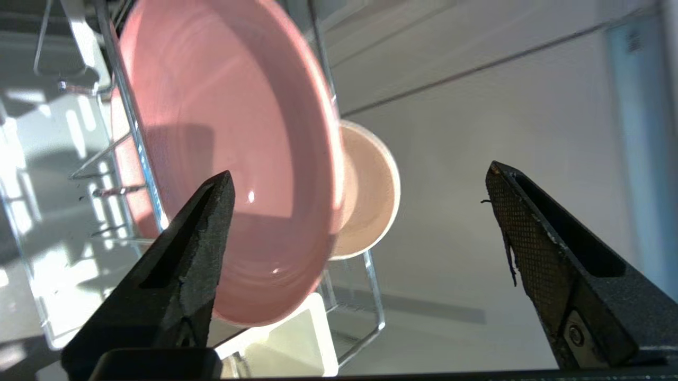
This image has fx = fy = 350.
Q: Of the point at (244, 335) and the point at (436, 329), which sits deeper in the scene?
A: the point at (436, 329)
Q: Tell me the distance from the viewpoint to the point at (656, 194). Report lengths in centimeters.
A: around 26.2 cm
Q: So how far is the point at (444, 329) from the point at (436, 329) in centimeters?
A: around 1.3 cm
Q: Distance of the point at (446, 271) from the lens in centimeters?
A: around 42.6 cm
